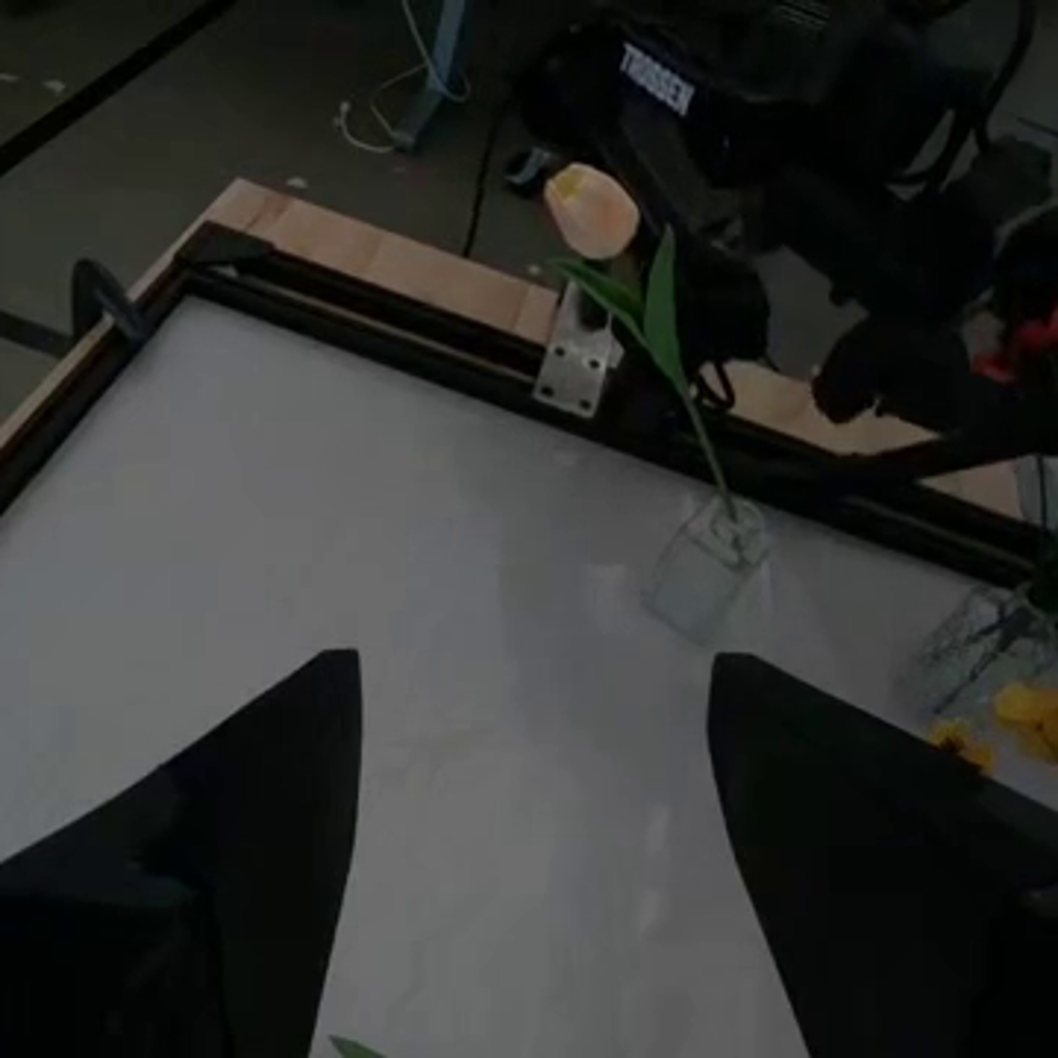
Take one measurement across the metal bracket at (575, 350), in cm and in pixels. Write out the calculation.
Physical span ≈ 5.7 cm
Opposite edges: (550, 343), (618, 362)
Apparent span = √((618 - 550)² + (362 - 343)²) = 71 px
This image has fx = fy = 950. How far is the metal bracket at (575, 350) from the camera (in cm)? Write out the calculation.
Depth = focal length × physical span / apparent span = 950 × 5.7 / 71 = 76.3 cm
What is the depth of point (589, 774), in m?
0.548
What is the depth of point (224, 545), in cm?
59.2
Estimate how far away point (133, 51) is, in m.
2.725
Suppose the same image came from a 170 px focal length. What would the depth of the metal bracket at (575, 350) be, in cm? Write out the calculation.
Depth = focal length × physical span / apparent span = 170 × 5.7 / 71 = 13.6 cm
